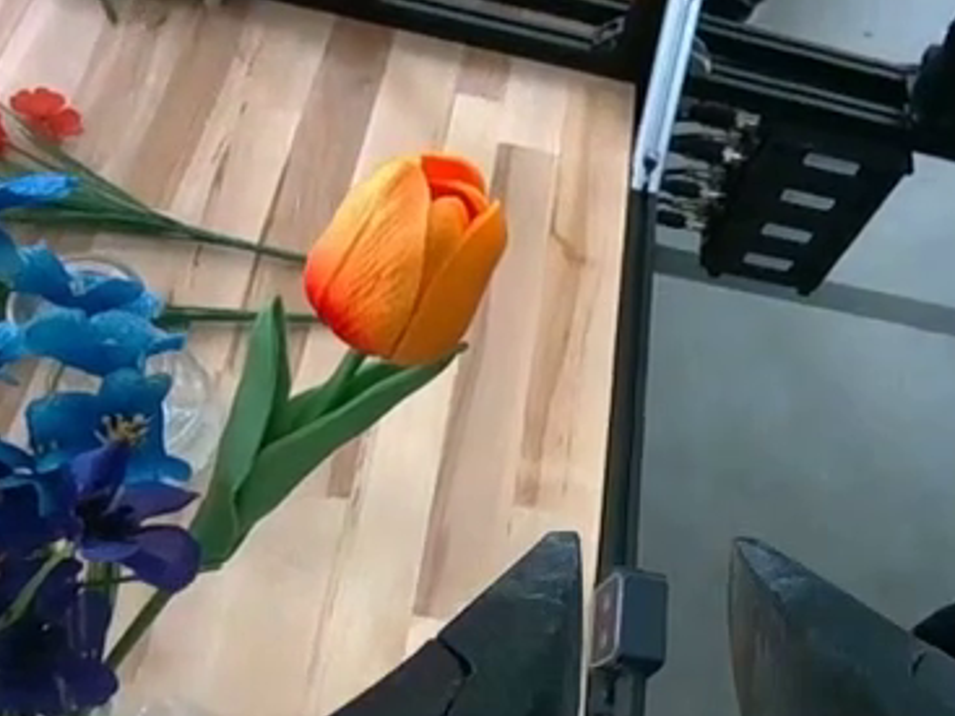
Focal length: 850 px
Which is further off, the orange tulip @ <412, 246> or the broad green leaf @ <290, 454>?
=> Comparing how far the orange tulip @ <412, 246> and the broad green leaf @ <290, 454> are from the camera, the farther is the broad green leaf.
